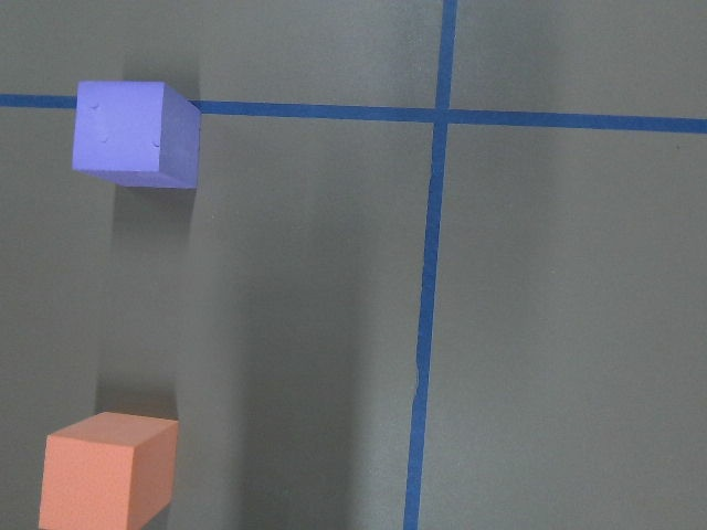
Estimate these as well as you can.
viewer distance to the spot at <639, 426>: 35.1 cm
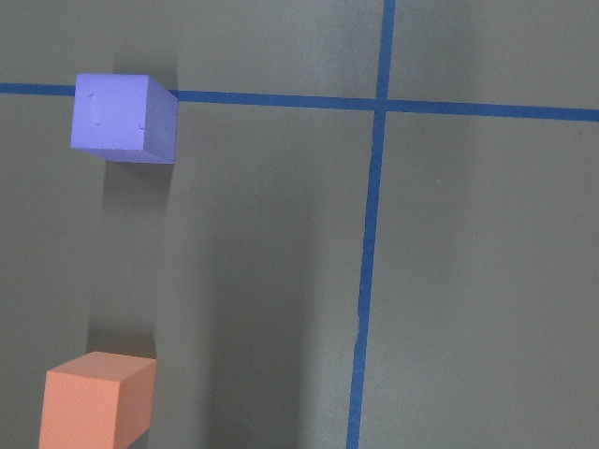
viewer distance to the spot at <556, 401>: 34.9 cm
